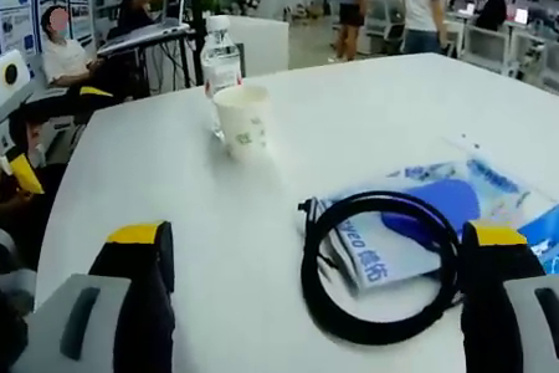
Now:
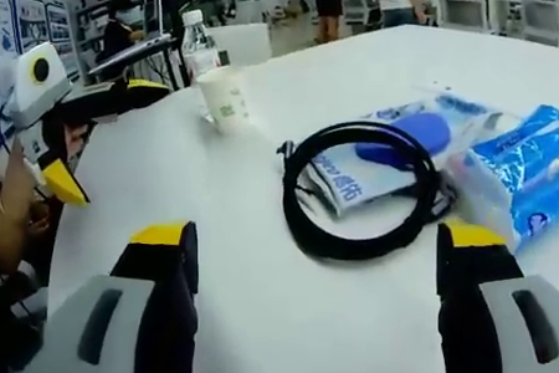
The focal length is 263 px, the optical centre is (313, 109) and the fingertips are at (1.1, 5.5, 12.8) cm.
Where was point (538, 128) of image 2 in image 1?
out of view
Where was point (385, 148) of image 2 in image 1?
[413, 221]
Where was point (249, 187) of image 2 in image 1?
[261, 233]
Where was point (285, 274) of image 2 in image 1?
[299, 349]
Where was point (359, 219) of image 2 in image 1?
[379, 297]
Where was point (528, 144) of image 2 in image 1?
out of view
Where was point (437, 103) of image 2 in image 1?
[468, 169]
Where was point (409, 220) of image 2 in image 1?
[432, 307]
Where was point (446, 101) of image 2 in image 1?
[477, 167]
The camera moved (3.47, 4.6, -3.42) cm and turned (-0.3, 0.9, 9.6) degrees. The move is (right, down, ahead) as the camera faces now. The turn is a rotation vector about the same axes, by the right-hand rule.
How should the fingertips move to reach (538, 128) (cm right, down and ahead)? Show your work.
Match in image 1: out of view, so can't triangulate
Estimated depth: about 14.8 cm
Right of the camera: about 17.4 cm
Down from the camera: about 1.5 cm
Offset = (right, down, depth) - fingertips = (17.4, 1.5, 14.8) - (1.1, 5.5, 12.8) = (16.3, -4.0, 2.0) cm
Is that point where the fingertips would close? no
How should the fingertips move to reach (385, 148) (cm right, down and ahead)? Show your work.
Match in image 1: (413, 221)
Lens distortion: too large to triangulate
Estimated depth: about 24.4 cm
Right of the camera: about 6.9 cm
Down from the camera: about 3.8 cm
Offset = (right, down, depth) - fingertips = (6.9, 3.8, 24.4) - (1.1, 5.5, 12.8) = (5.8, -1.7, 11.6) cm
Is that point where the fingertips would close? no
